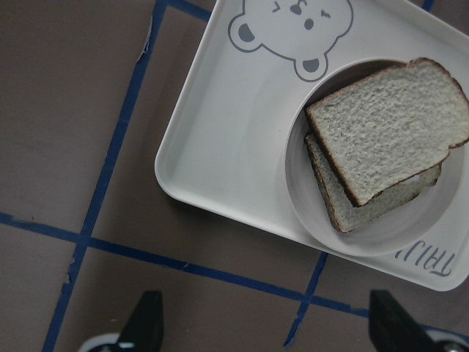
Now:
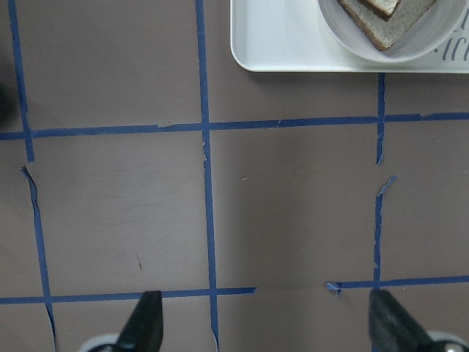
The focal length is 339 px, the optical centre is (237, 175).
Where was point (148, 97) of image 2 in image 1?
[14, 174]
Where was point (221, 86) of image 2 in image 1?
[126, 196]
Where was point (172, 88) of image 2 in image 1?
[55, 175]
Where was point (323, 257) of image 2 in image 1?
out of view
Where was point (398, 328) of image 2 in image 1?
on the gripper
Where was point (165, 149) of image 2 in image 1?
[12, 252]
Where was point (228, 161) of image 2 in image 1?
[98, 294]
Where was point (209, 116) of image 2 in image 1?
[93, 229]
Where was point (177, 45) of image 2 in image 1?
[84, 122]
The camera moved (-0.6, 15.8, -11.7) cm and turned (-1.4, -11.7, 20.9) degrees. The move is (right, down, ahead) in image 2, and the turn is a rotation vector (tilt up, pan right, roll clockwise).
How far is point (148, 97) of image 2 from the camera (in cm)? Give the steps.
Same point in image 1: (14, 174)
Lens distortion: small
Corrected for the turn = (14, 174) rotated by (1.4, 11.7, -20.9) degrees = (113, 226)
Parallax in y = 226 − 97 = 129 px
Pixels from centre = 226 − 175 = 51 px
Depth = (focal length × move down − pixels from centre × move ahead) ÷ parallax = (339 × 15.8 − 51 × (-11.7)) ÷ 129 = (5356.2 − (-596.7)) ÷ 129 = 5952.9 ÷ 129 = 46.1 cm
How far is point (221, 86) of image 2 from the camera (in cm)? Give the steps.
Same point in image 1: (126, 196)
Lens distortion: small
Corrected for the turn = (126, 196) rotated by (1.4, 11.7, -20.9) degrees = (210, 212)
Parallax in y = 212 − 86 = 126 px
Pixels from centre = 212 − 175 = 37 px
Depth = (focal length × move down − pixels from centre × move ahead) ÷ parallax = (339 × 15.8 − 37 × (-11.7)) ÷ 126 = (5356.2 − (-432.9)) ÷ 126 = 5789.1 ÷ 126 = 45.9 cm
